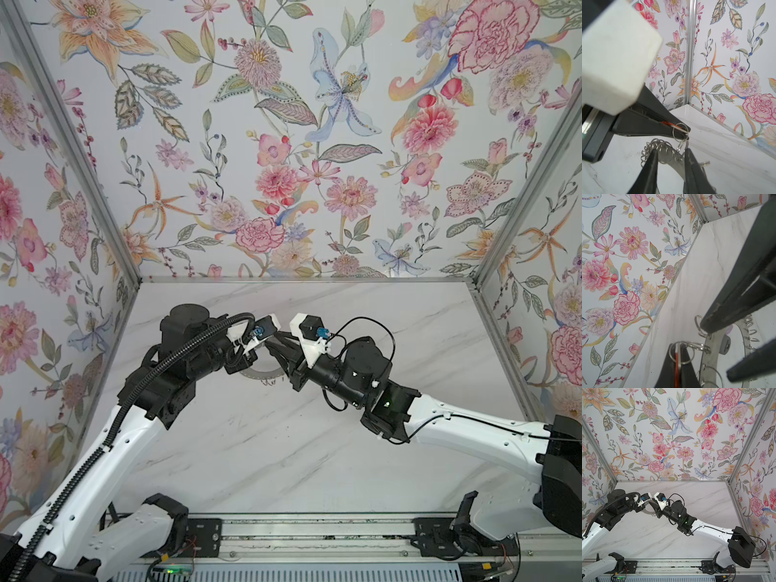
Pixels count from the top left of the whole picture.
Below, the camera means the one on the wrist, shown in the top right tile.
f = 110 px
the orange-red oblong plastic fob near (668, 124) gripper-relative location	1 mm to the left, 8 mm up, 26 mm forward
